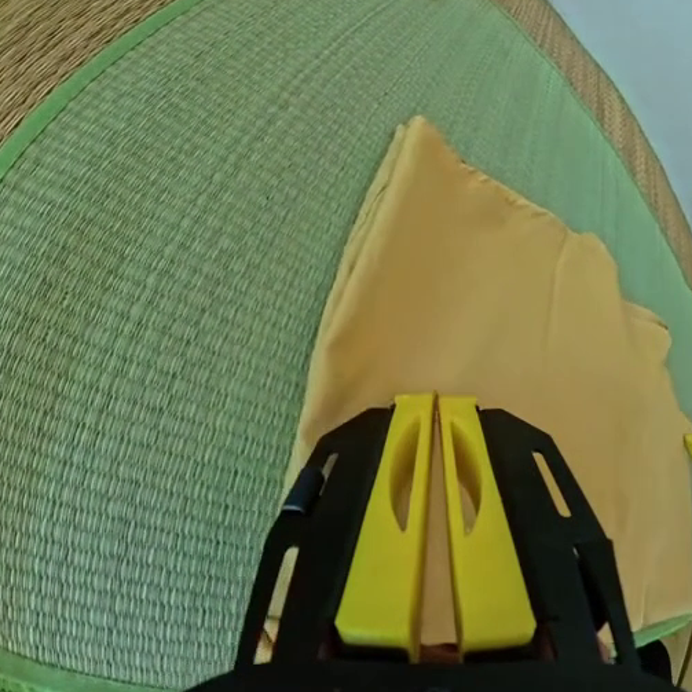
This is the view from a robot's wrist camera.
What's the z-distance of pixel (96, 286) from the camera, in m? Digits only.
0.178
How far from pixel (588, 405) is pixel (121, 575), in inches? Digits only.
15.7
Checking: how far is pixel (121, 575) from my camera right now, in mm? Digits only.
154
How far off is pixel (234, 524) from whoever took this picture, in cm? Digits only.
18.6
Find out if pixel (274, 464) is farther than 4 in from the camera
yes
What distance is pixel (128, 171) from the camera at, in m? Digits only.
0.194
